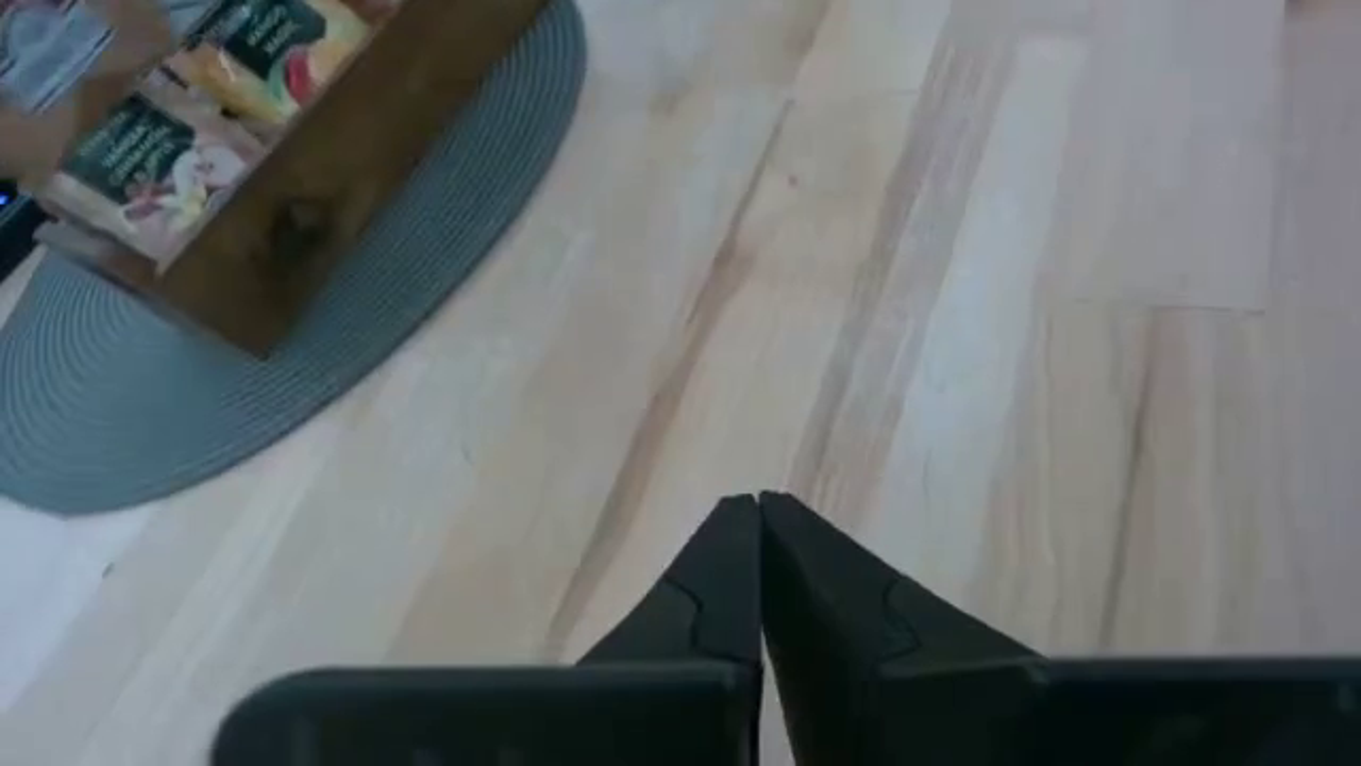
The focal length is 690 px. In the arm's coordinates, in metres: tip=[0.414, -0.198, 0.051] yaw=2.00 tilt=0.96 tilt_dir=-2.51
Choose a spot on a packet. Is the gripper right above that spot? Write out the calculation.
Packet: pixel (143, 177)
Where the gripper would land: (807, 614)
Gap right in the picture ≈ -0.230 m
Gap up in the picture ≈ 0.167 m
Picture right, in the arm's axes = (cos(yaw), sin(yaw)) = (cos(2.00), sin(2.00)) = (-0.416, 0.909)
Picture up, in the arm's axes = (-sin(yaw), cos(yaw)) = (-0.909, -0.416)
Move = gap right × picture right + gap up × picture up = -0.230 × (-0.416, 0.909) + 0.167 × (-0.909, -0.416) = (-0.056, -0.279) m
New position = tip + move = (0.414, -0.198) + (-0.056, -0.279) = (0.358, -0.477) m
Distance to move = √((-0.056)² + (-0.279)²) = 0.285 m
Lined up (within 0.02 m)? 0.285 ≥ 0.02, so no
